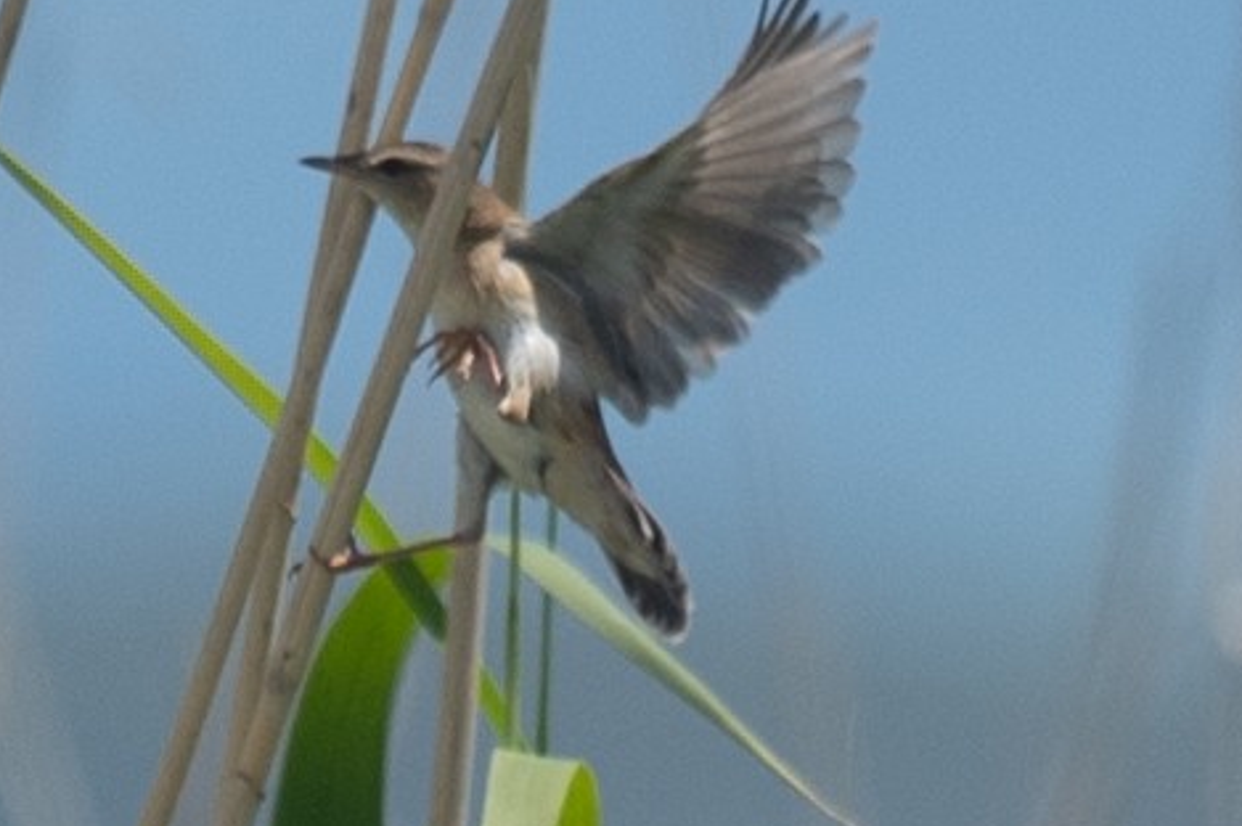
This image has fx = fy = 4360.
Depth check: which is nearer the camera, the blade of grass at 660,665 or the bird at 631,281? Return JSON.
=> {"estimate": "blade of grass"}
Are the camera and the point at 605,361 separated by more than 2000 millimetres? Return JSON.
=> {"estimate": false}
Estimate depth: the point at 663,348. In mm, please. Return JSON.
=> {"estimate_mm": 927}
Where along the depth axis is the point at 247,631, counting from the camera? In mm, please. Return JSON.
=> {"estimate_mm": 821}
